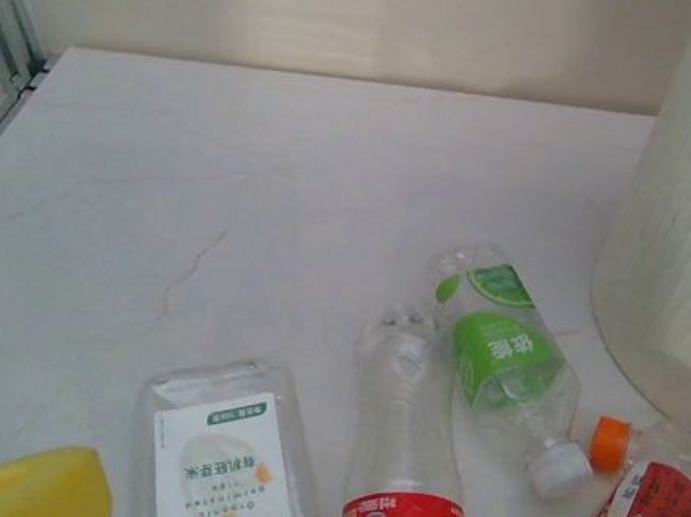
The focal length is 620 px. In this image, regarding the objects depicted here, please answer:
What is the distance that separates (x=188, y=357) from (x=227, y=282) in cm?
6.3

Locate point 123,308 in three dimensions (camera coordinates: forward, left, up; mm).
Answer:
(430, 147, -33)

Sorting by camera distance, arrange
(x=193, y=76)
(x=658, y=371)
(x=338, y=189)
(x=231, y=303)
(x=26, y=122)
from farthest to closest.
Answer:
(x=193, y=76) → (x=26, y=122) → (x=338, y=189) → (x=231, y=303) → (x=658, y=371)

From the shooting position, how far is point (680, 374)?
0.358m

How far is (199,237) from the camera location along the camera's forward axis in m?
0.475

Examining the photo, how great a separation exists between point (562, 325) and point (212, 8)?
1.393ft

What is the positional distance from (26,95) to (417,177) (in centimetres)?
37.0

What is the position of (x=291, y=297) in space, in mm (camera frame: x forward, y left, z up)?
(442, 37, -27)

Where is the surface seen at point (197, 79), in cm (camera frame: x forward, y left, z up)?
(60.3, 14.0, 17.1)

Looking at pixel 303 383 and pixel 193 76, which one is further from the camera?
pixel 193 76

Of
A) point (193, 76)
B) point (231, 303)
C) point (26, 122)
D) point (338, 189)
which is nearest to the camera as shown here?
point (231, 303)

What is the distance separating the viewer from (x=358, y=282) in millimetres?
452

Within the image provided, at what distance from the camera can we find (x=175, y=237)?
0.474 m

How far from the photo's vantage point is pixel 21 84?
63.2cm

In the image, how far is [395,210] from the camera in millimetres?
501

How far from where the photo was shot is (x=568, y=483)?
0.325 meters

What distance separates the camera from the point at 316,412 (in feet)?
1.262

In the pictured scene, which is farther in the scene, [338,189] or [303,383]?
[338,189]

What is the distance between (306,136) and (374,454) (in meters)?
0.318

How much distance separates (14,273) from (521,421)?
0.350 metres

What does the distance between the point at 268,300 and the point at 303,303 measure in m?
0.024

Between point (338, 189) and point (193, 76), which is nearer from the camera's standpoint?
point (338, 189)

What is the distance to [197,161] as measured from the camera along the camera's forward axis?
1.733ft
